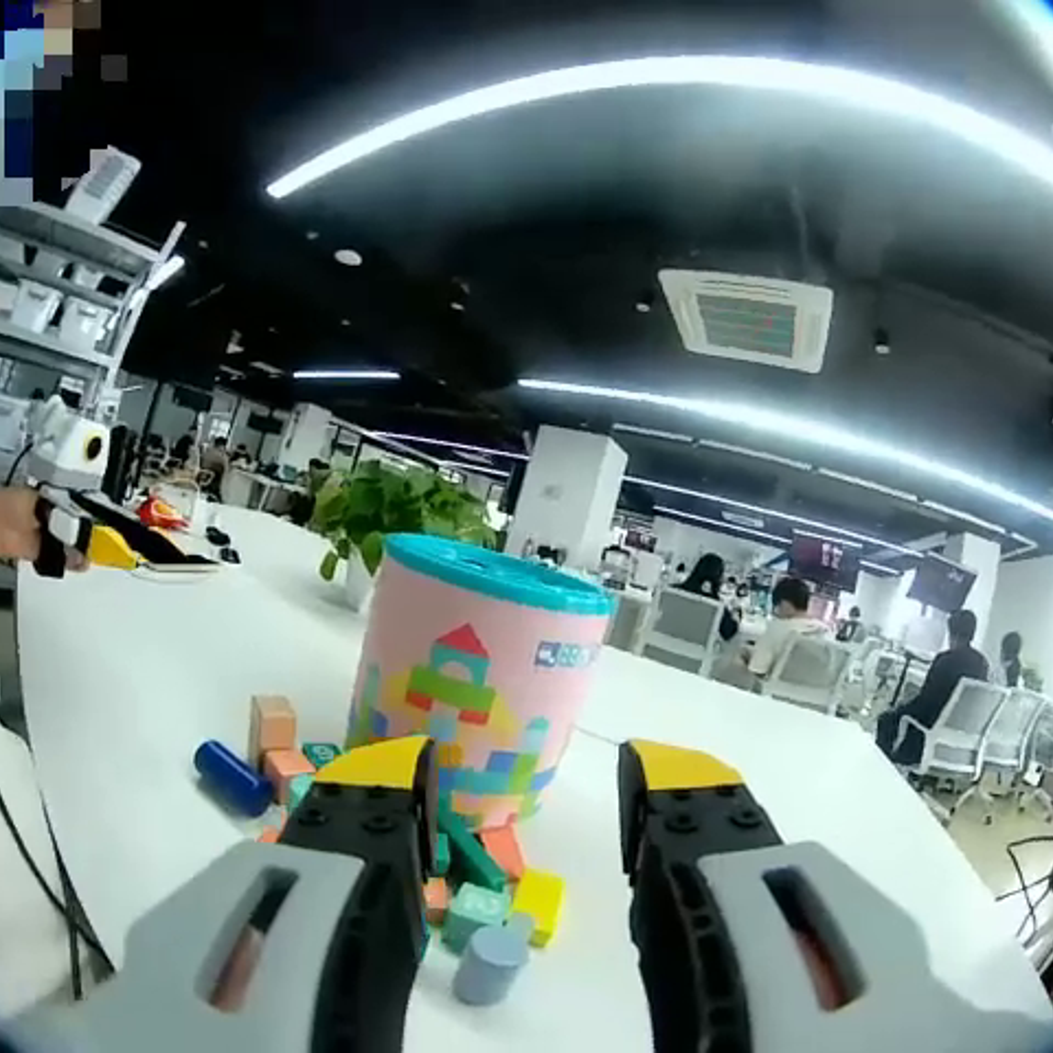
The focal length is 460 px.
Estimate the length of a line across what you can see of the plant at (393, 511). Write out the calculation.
True span ≈ 31.3 cm
Edges: (315, 530), (471, 493)
Span in the image = √((471 − 315)² + (530 − 493)²) = 160 px
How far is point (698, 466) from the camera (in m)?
5.555
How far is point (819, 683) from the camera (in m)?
2.071
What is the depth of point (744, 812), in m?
0.068
